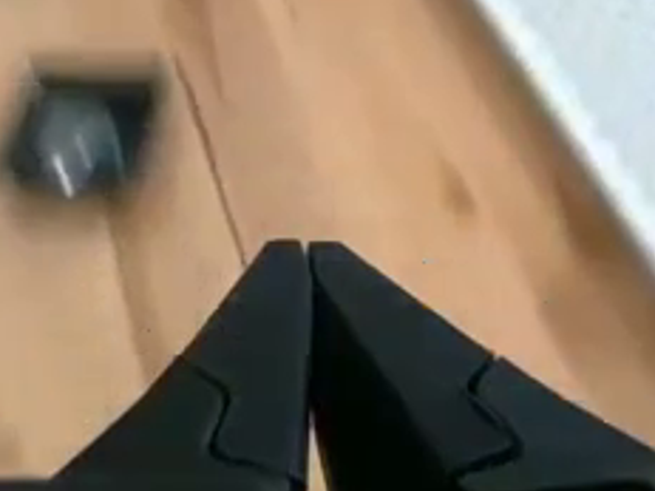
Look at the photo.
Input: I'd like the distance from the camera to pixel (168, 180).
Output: 35.1 cm
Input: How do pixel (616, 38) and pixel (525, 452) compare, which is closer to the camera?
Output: pixel (525, 452)
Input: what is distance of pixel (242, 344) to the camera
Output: 7.9 cm
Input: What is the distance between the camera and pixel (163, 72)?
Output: 38.2 cm
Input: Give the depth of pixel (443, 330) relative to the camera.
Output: 8.4 cm
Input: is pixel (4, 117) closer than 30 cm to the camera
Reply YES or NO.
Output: NO
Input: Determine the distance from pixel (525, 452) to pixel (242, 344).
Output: 2.6 cm
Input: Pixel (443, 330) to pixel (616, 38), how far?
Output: 32.3 cm
